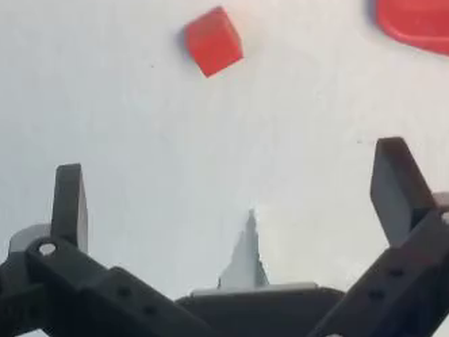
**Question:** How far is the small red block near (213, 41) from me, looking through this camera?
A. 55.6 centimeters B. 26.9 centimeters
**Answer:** A.

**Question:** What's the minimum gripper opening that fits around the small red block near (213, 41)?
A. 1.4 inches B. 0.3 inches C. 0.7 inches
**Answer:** A.

